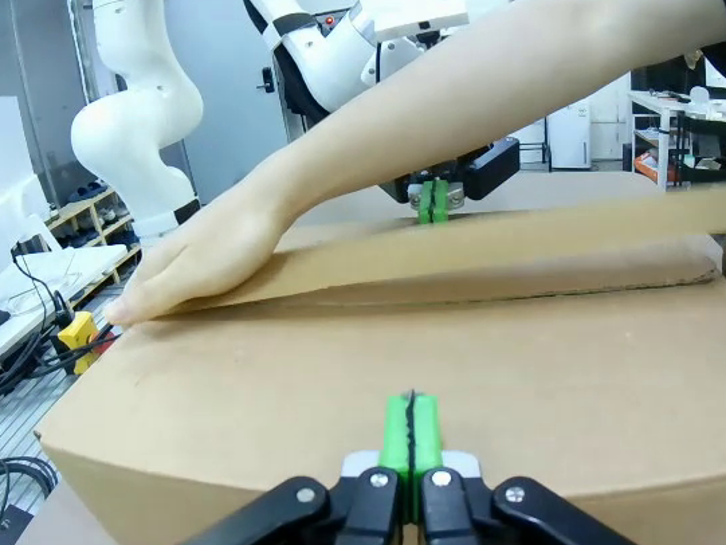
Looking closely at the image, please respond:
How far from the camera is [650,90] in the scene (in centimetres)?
295.5

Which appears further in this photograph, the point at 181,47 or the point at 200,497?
the point at 181,47

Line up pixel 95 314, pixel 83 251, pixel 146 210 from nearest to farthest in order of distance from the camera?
pixel 146 210 → pixel 95 314 → pixel 83 251

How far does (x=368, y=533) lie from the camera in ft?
0.275

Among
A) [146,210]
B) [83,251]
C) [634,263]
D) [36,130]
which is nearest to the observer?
[634,263]

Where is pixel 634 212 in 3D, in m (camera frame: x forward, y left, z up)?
(0.194, -0.123, 0.028)

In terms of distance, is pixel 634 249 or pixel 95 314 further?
pixel 95 314

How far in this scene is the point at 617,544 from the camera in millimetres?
72

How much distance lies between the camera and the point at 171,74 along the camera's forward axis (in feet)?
2.167

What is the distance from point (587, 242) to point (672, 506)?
0.121m

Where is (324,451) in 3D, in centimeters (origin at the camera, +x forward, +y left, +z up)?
(16.7, 1.5, -6.5)

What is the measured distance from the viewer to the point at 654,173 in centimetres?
251.7

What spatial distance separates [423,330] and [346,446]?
7.6 centimetres

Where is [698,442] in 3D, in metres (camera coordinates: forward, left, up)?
(0.131, -0.118, -0.059)

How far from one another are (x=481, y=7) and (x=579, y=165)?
58.64 inches

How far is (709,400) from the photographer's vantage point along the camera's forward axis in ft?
0.480

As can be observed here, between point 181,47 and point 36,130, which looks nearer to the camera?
point 36,130

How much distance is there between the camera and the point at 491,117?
0.813ft

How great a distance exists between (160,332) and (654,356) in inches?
10.12

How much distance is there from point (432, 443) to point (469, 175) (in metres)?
0.255

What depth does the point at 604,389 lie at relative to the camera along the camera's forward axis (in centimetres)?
16.7

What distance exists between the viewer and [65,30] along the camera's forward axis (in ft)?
8.839

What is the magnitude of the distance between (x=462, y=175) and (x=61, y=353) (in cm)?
68.3
